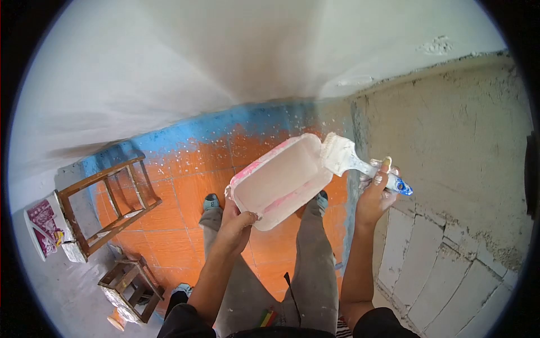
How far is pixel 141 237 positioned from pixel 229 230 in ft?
4.221

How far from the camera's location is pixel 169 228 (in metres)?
1.010

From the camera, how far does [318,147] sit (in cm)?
31.7

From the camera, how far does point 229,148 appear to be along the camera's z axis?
93.9 cm

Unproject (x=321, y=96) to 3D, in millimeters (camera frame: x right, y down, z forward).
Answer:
(240, -395, 784)

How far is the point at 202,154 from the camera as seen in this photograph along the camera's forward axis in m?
0.931

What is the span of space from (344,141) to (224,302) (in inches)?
21.70

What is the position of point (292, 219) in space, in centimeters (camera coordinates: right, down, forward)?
(11.7, 28.4, 108.1)

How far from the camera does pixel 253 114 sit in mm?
917

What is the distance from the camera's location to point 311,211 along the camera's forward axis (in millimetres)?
986

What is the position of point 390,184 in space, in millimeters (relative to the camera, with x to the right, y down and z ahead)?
(182, 14, 227)

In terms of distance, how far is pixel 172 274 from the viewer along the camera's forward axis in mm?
1102

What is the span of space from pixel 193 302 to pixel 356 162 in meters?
0.428

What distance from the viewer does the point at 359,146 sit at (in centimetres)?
96.9

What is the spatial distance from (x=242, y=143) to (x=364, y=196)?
0.793m

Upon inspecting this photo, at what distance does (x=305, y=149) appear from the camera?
36.3 centimetres

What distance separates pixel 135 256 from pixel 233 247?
149.2 centimetres

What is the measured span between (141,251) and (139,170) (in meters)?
0.701
